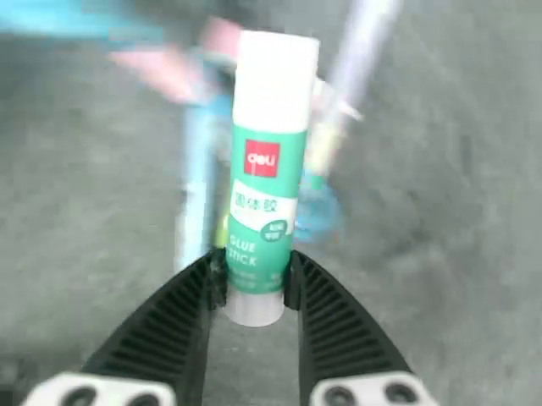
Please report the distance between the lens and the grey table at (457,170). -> 0.227 metres
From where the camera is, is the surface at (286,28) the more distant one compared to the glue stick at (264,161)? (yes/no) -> yes
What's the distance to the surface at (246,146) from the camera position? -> 0.108 metres
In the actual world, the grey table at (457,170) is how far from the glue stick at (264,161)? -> 0.163 metres
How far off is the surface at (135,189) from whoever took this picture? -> 0.209 metres
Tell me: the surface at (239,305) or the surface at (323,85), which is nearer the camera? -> the surface at (239,305)
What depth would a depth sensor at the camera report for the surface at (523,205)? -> 0.236 metres
